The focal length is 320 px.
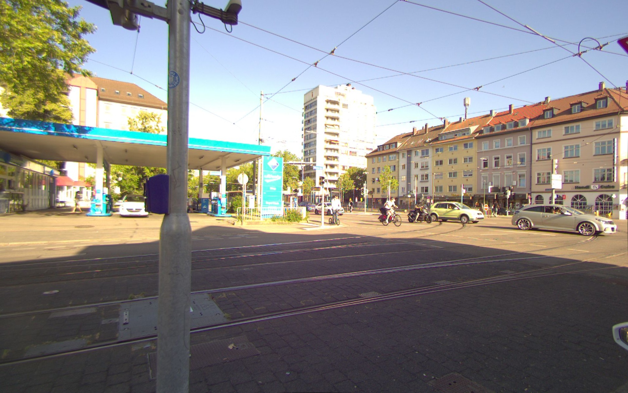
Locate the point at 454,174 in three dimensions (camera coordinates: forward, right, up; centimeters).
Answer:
(6752, 2895, 501)

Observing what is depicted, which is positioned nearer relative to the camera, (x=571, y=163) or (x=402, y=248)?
(x=402, y=248)

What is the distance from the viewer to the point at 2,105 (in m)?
41.8

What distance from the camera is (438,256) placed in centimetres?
784

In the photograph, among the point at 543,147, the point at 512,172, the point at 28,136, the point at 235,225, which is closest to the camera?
the point at 235,225

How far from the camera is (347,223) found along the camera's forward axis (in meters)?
19.9

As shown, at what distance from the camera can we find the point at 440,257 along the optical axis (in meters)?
7.88

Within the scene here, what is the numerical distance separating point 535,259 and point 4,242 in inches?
634

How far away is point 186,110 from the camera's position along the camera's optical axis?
167 cm

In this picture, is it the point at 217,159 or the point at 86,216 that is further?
the point at 217,159

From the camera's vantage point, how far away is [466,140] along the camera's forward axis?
214 ft

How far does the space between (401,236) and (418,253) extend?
14.1ft

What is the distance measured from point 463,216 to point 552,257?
15.7 m

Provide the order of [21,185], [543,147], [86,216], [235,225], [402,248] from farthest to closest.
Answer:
[543,147] > [21,185] > [86,216] > [235,225] > [402,248]

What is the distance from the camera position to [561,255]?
329 inches

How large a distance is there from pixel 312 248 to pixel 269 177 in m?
11.6

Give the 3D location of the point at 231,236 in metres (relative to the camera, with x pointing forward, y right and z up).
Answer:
(12.10, -3.18, -1.37)

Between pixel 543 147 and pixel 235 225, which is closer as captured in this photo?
pixel 235 225

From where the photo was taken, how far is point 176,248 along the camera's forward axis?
28.3 ft

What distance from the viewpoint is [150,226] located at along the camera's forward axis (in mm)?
15378

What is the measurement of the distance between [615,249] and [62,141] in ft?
94.2

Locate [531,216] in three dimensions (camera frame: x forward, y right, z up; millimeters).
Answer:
(16901, 11302, -889)

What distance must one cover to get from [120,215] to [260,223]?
949 cm
